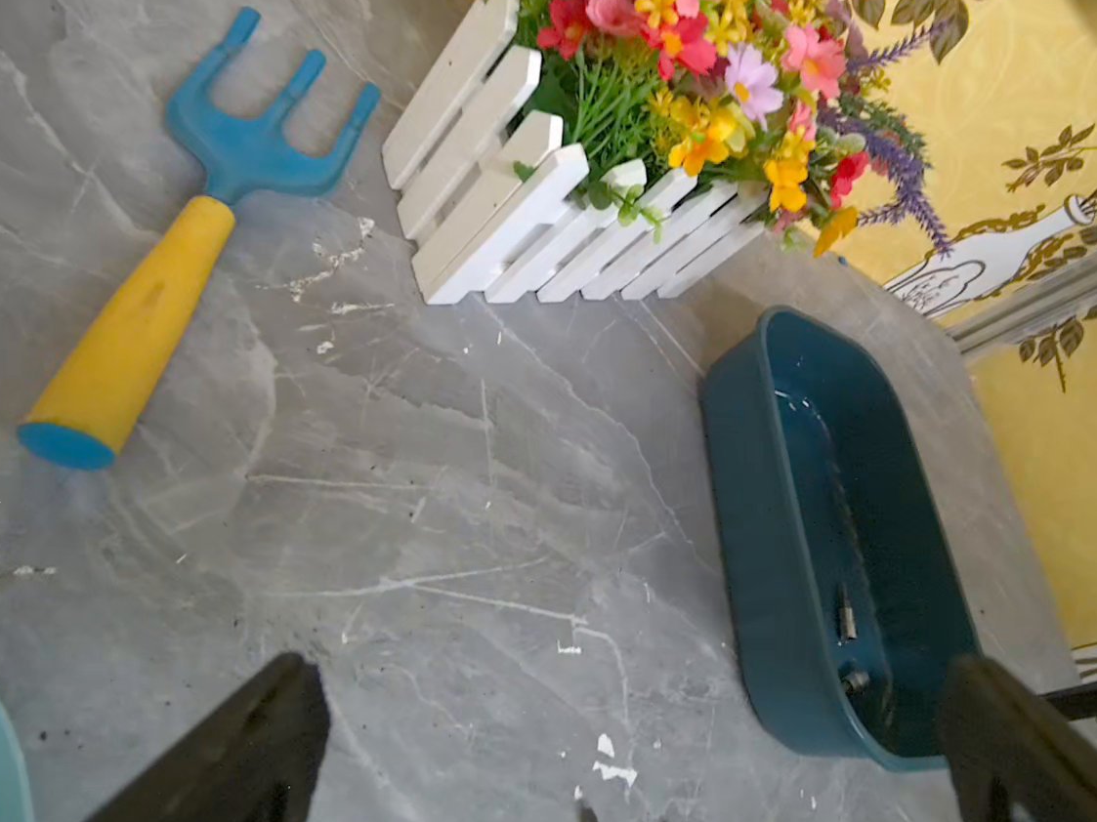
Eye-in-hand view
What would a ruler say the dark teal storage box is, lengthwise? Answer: 24.2 cm, roughly.
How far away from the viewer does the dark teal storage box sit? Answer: Its depth is about 47.8 cm.
